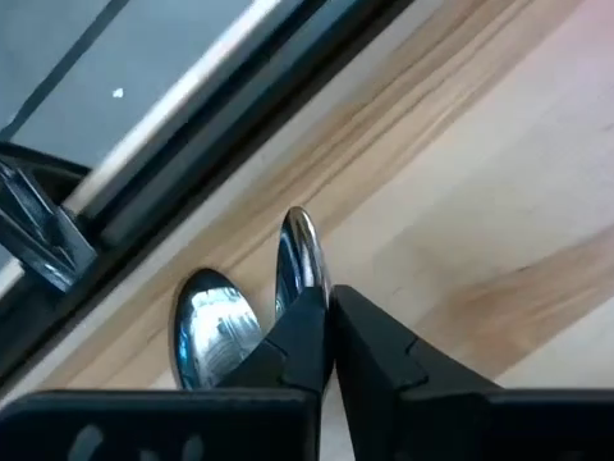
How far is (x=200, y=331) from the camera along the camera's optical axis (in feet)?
0.415

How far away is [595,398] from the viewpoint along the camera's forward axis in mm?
36

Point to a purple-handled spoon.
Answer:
[299, 254]

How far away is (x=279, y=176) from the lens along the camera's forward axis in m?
0.131

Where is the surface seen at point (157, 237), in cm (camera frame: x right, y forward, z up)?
(-5.2, 14.2, -0.2)

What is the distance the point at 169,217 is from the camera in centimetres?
13.8

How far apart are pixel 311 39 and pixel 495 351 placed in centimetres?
9.7

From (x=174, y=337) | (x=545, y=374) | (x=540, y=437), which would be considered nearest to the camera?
(x=540, y=437)

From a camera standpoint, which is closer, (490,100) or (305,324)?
(305,324)

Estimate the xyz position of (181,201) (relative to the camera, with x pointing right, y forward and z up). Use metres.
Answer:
(-0.042, 0.136, 0.010)

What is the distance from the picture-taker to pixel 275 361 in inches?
2.55

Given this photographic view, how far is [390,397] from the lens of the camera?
0.204 feet

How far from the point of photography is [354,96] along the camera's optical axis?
0.414 feet

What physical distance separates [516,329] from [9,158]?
17.4cm

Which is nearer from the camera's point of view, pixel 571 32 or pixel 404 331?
pixel 404 331

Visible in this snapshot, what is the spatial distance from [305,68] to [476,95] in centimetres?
4.9

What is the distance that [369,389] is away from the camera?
72 mm

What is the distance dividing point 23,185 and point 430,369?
14.1 centimetres
